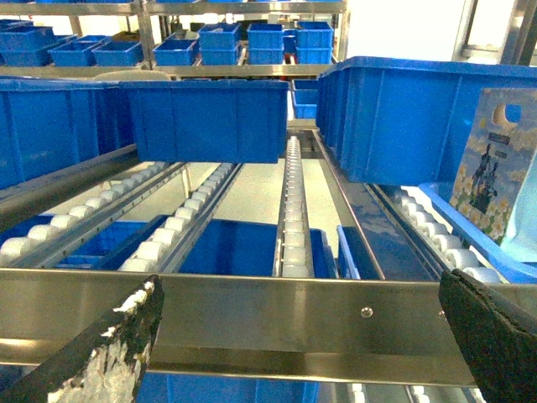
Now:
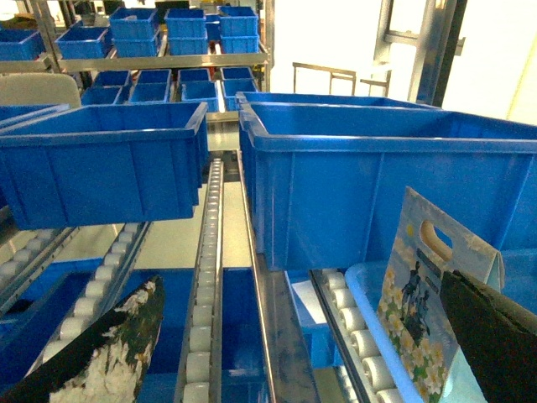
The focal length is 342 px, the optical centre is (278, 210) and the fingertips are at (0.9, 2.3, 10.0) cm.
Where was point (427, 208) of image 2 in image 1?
[500, 94]
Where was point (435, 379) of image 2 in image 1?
[499, 226]
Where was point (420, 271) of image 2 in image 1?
[491, 150]
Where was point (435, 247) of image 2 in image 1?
[506, 122]
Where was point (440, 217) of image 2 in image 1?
[511, 94]
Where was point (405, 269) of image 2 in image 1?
[477, 157]
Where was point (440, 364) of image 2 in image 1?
[505, 209]
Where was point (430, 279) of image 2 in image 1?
[499, 151]
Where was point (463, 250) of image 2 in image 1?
[530, 106]
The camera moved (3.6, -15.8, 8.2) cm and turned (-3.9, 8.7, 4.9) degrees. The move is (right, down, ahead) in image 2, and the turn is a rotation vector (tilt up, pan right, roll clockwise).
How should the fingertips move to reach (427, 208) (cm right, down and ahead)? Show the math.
In image 1: (500, 94)
Lens distortion: small
Corrected for the turn = (500, 94) rotated by (3.9, -8.7, -4.9) degrees = (426, 62)
Shift in y = 62 − 208 = -146 px
Pixels from centre = 62 − 210 = -148 px
Depth = (focal length × move down − pixels from centre × move ahead) / shift = (342 × (-15.8) − (-148) × 8.2) / (-146) = (-5403.6 − (-1213.6)) / (-146) = -4190 / (-146) = 28.7 cm
Right of the camera = (x − centre x) × depth / focal length = (427 − 278) × 28.7 / 342 = 12.5 cm
Down from the camera = (y − centre y) × depth / focal length = (208 − 210) × 28.7 / 342 = -0.2 cm
From the fingertips = (right, down, depth) − fingertips = (12.5, -0.2, 28.7) − (0.9, 2.3, 10.0) = (11.6, -2.5, 18.7) cm
Would the fingertips close on that exact spot? no
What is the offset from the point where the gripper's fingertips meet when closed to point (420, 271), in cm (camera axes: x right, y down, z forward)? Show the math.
In image 1: (491, 150)
Lens distortion: small
Corrected for the turn = (491, 150) rotated by (3.9, -8.7, -4.9) degrees = (421, 116)
Shift in y = 116 − 271 = -155 px
Pixels from centre = 116 − 210 = -94 px
Depth = (focal length × move down − pixels from centre × move ahead) / shift = (342 × (-15.8) − (-94) × 8.2) / (-155) = (-5403.6 − (-770.8)) / (-155) = -4632.8 / (-155) = 29.9 cm
Right of the camera = (x − centre x) × depth / focal length = (420 − 278) × 29.9 / 342 = 12.4 cm
Down from the camera = (y − centre y) × depth / focal length = (271 − 210) × 29.9 / 342 = 5.3 cm
From the fingertips = (right, down, depth) − fingertips = (12.4, 5.3, 29.9) − (0.9, 2.3, 10.0) = (11.5, 3.0, 19.9) cm
Would the fingertips close on that exact spot? no
